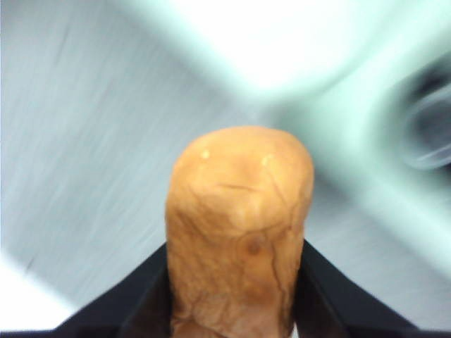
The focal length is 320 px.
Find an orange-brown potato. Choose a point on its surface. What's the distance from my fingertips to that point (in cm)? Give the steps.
Where the fingertips would meet: at (233, 244), depth ~ 12.3 cm
Orange-brown potato: at (240, 195), depth ~ 8.1 cm
Forward = object depth - fingertip depth = 8.1 - 12.3 = -4.2 cm
Right of the fingertips ~ 0.1 cm
Down from the fingertips ~ -2.3 cm
Distance = sqrt(forward**2 + right**2 + down**2) = sqrt((-4.2)**2 + 0.1**2 + (-2.3)**2) = 4.8 cm
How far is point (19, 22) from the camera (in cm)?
22.0
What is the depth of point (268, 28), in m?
0.163
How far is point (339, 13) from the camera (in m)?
0.149
